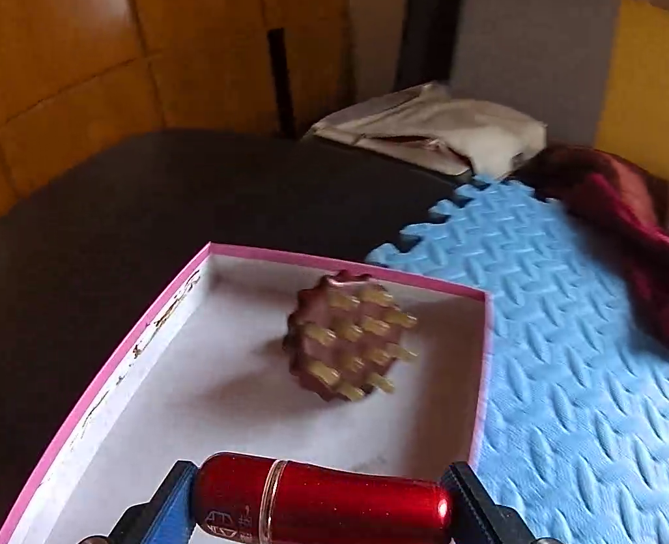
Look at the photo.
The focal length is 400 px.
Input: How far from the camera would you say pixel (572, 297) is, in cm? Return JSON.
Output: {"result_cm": 25.8}
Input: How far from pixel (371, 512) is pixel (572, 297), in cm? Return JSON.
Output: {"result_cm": 24.5}
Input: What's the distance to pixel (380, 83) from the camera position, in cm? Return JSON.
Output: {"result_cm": 132.4}
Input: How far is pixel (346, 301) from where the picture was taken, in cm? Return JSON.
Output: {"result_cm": 17.9}
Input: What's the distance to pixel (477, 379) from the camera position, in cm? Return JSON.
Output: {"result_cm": 17.4}
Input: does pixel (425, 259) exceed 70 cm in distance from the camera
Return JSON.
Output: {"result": false}
